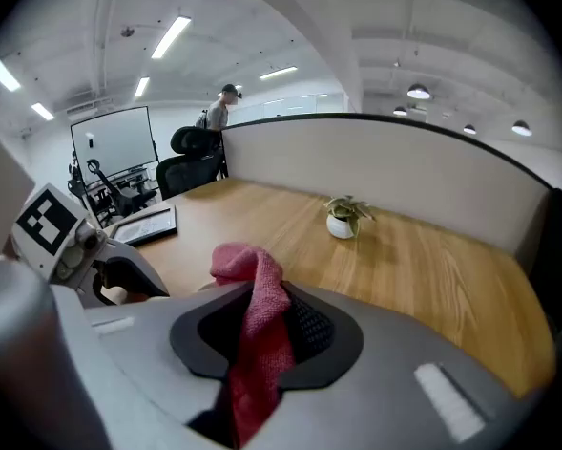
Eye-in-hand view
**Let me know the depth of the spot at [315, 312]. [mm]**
71

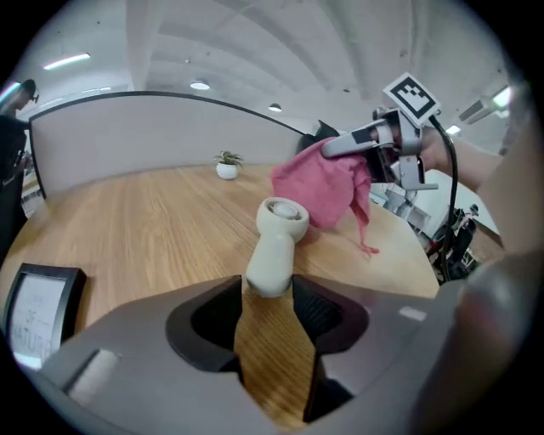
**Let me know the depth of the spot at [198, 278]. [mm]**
110

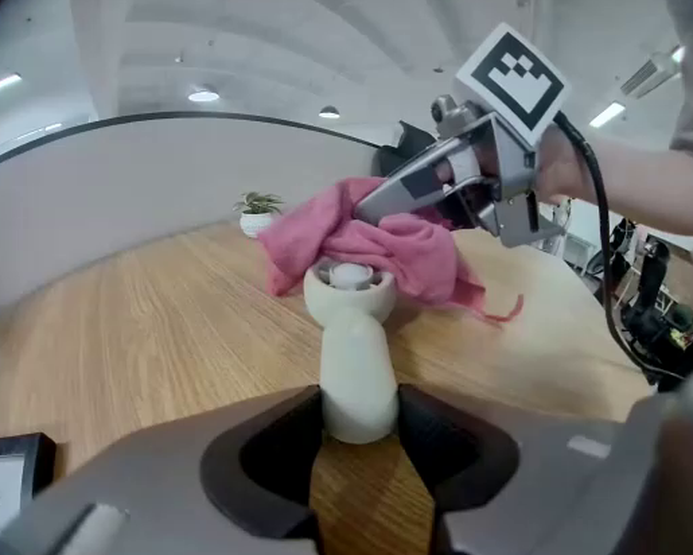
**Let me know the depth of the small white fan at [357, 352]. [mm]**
99

